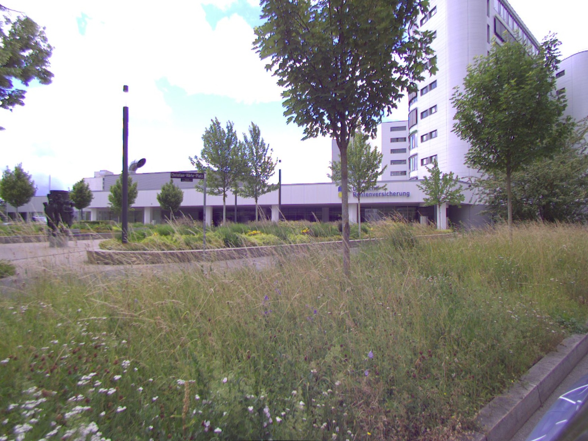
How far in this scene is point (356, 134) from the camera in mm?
6193

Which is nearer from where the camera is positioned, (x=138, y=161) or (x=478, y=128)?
(x=478, y=128)

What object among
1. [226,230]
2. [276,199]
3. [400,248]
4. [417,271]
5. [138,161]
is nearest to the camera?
[417,271]

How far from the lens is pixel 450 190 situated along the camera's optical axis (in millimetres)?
32516

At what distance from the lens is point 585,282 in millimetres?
6716

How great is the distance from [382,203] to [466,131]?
35.8 metres

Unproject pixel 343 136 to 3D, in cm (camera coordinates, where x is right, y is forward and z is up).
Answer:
(80, 589, 131)

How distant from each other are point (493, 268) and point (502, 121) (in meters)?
6.23

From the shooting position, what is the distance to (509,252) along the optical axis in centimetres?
781

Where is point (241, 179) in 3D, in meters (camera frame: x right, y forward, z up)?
(-2.95, 20.49, 2.22)

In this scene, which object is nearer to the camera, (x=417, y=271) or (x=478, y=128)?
(x=417, y=271)

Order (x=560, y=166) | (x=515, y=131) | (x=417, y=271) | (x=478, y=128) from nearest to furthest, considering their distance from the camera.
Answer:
(x=417, y=271)
(x=515, y=131)
(x=478, y=128)
(x=560, y=166)

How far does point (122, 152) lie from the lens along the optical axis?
1331 centimetres

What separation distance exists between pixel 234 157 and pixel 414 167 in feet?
134

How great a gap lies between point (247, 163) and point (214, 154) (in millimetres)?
2605

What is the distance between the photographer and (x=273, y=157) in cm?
2328

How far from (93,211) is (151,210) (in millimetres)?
10179

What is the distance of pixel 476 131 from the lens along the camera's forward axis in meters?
12.3

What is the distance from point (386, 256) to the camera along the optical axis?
769 cm

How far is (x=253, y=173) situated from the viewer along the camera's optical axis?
916 inches

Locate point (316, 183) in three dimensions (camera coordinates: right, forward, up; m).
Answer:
(2.72, 44.33, 4.34)

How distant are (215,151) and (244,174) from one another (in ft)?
14.6

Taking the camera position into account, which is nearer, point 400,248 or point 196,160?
point 400,248
